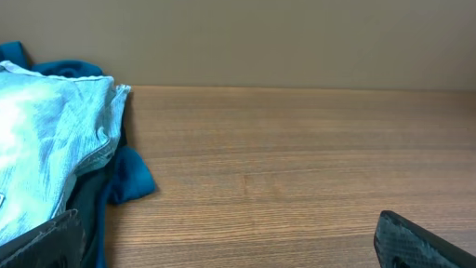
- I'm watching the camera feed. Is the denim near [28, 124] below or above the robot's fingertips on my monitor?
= above
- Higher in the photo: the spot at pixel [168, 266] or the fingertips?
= the fingertips
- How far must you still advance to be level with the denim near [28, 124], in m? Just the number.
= 0.220
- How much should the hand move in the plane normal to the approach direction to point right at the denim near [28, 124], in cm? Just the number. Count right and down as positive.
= [-22.3, 7.7]
